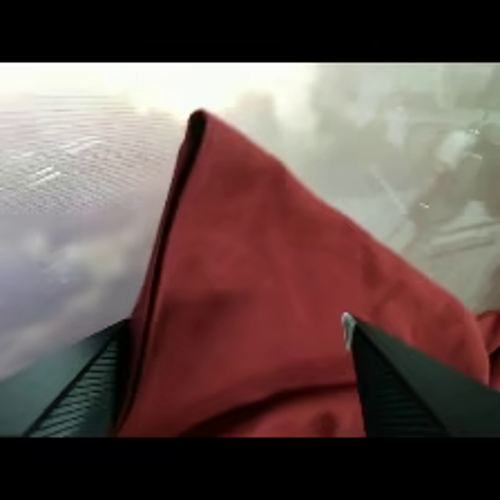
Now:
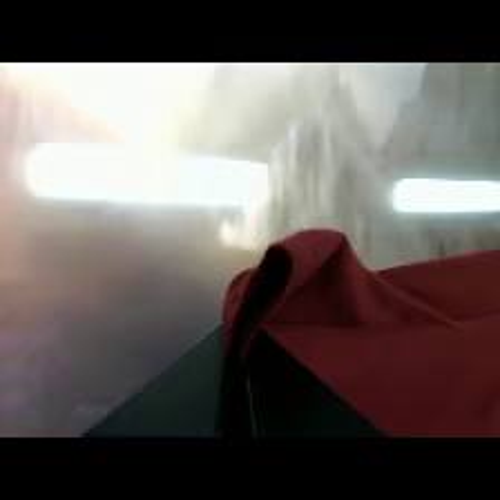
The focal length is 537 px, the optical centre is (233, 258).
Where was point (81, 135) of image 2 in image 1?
out of view
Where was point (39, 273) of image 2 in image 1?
out of view
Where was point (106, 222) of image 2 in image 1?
out of view
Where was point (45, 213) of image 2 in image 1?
out of view
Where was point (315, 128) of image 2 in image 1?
out of view
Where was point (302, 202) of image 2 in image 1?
out of view
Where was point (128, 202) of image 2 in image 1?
out of view
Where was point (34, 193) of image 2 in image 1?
out of view
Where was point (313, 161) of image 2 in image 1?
out of view
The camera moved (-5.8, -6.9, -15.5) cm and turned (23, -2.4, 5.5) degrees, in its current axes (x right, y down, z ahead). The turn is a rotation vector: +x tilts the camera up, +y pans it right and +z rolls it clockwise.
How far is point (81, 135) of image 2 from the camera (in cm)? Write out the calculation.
Same point in image 1: out of view, so can't triangulate
Depth ~ 23.2 cm
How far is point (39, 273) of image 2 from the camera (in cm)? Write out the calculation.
Same point in image 1: out of view, so can't triangulate
Depth ~ 22.8 cm
